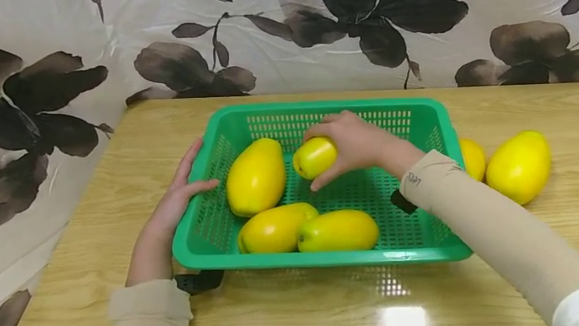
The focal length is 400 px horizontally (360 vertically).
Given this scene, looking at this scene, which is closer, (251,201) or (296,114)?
(251,201)

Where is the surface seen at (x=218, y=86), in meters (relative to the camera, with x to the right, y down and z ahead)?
(-0.133, -0.162, 0.771)

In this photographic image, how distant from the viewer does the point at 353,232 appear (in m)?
0.496

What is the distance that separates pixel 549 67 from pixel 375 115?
343mm

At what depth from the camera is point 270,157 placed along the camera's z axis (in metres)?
0.599

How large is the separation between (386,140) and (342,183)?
166mm

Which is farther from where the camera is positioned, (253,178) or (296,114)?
(296,114)

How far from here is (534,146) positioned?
20.84 inches

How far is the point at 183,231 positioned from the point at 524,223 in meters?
0.360

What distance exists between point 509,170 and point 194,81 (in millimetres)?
569

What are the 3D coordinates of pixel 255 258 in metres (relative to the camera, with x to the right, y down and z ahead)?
(-0.036, 0.120, 0.484)

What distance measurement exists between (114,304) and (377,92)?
0.540 m

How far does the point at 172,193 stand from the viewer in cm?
50.8

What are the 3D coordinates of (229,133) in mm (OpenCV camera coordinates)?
(-88, -50, 613)

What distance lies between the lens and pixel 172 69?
29.65 inches

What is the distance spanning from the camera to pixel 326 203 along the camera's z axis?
1.956 feet

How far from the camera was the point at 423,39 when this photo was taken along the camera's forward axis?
0.629 meters

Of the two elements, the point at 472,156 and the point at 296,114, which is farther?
the point at 296,114

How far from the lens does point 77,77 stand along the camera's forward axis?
0.651m

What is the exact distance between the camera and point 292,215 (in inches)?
21.02

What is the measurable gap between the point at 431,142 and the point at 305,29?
287 millimetres
